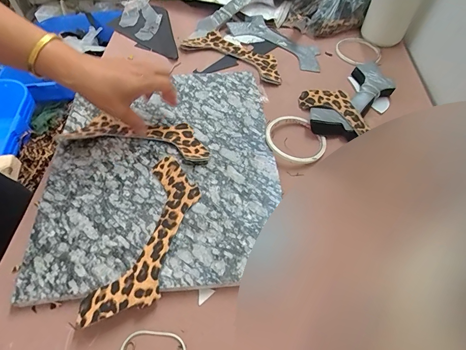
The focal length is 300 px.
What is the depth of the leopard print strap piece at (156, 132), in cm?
43.7
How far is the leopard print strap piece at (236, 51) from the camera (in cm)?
57.6
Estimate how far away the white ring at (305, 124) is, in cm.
44.4
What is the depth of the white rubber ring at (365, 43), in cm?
59.2
